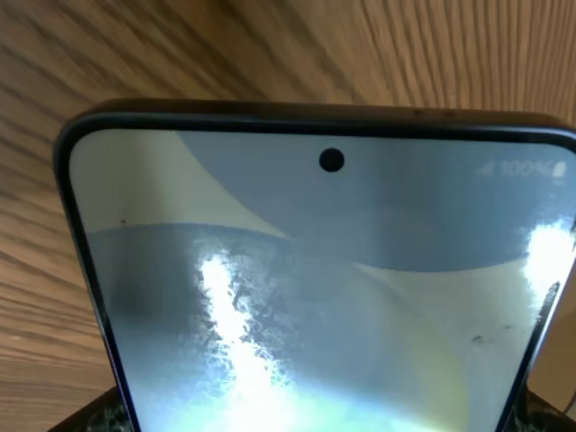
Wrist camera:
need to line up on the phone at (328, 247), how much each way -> Just 0.001 metres to the right and 0.042 metres up.
